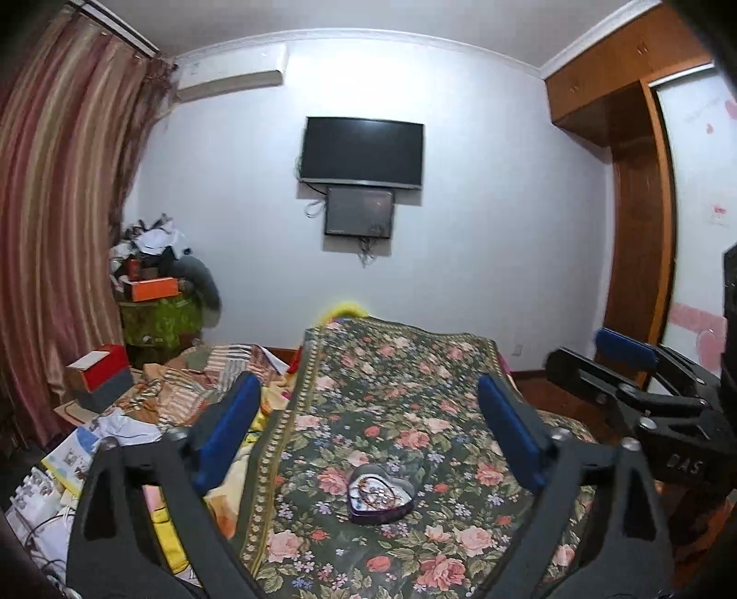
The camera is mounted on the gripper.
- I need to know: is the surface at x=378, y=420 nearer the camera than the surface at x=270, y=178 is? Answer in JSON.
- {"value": true}
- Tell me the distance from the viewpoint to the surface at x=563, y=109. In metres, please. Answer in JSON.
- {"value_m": 1.41}
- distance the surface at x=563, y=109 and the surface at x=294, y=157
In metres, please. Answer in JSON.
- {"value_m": 2.02}
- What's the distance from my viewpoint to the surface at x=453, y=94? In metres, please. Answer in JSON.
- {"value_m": 1.54}
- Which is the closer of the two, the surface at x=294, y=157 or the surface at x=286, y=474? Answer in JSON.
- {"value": "surface at x=286, y=474"}
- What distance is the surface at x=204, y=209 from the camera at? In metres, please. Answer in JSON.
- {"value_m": 1.61}
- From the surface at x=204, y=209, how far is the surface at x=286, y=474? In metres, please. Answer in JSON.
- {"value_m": 1.81}
